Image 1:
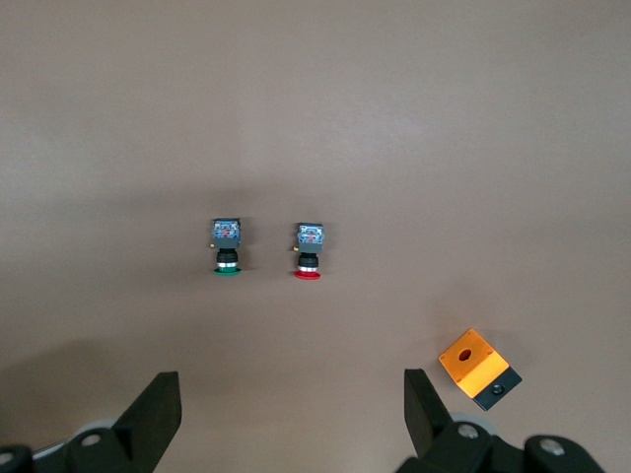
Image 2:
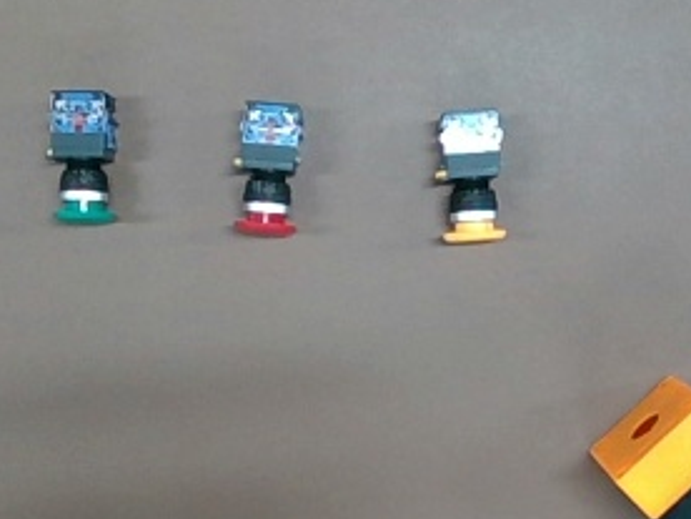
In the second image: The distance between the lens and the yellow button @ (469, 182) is 0.60 meters.
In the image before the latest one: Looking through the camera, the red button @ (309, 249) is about 0.53 meters away.
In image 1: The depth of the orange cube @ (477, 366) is 0.53 meters.
